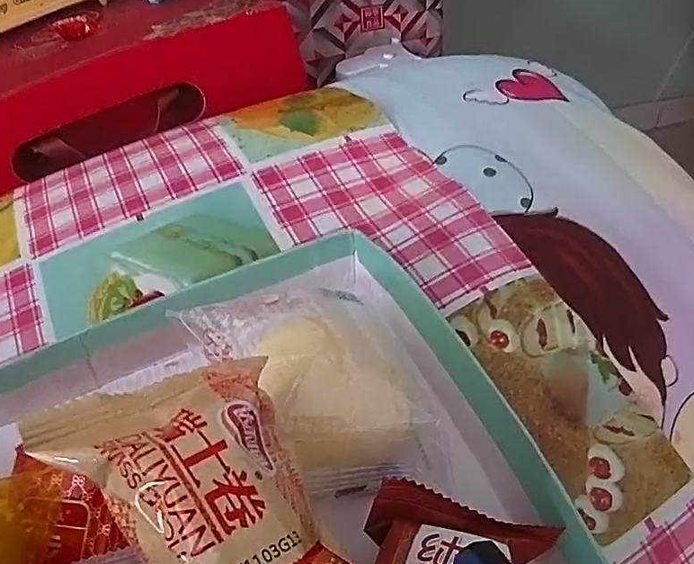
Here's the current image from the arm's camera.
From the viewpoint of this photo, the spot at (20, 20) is 41.7 centimetres away.
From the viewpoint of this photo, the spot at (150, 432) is 10.9 centimetres away.
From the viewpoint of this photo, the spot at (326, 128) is 31.7 centimetres away.
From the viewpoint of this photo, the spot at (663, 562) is 15.5 centimetres away.
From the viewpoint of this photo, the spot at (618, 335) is 22.1 centimetres away.
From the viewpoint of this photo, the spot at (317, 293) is 19.6 centimetres away.
